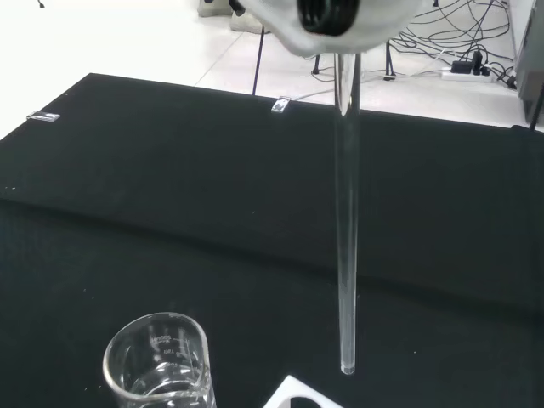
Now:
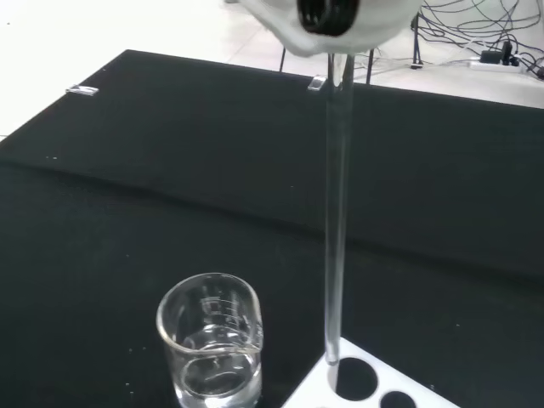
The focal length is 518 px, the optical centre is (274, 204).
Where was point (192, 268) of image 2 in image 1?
[150, 300]
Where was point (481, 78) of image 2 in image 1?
[453, 88]
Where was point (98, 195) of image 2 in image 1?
[56, 227]
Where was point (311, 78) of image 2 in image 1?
[275, 101]
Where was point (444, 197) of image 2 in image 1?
[403, 219]
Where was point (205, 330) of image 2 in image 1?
[157, 369]
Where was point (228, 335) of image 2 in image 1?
[181, 372]
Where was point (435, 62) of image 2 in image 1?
[408, 73]
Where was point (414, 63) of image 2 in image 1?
[387, 74]
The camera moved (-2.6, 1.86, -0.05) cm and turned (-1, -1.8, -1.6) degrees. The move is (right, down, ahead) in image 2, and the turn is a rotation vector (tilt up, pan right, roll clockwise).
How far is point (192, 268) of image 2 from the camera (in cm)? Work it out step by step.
Same point in image 1: (150, 300)
Lens distortion: small
With the camera's turn undone = (150, 300) rotated by (1, 1.8, 1.6) degrees = (165, 287)
Parallax in x = 165 - 192 = -27 px
Pixels from centre = 165 - 274 = -109 px
Depth = (focal length * move right - pixels from centre * move ahead) / parallax = (518 * (-2.6) - (-109) * (-0.05)) / (-27) = (-1346.8 - 5.45) / (-27) = -1352.25 / (-27) = 50.1 cm
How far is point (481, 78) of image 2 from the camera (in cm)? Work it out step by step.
Same point in image 1: (453, 88)
Lens distortion: small
With the camera's turn undone = (453, 88) rotated by (1, 1.8, 1.6) degrees = (476, 82)
Parallax in x = 476 - 481 = -5 px, too small to triangulate
Depth by eye ≈ 250.3 cm
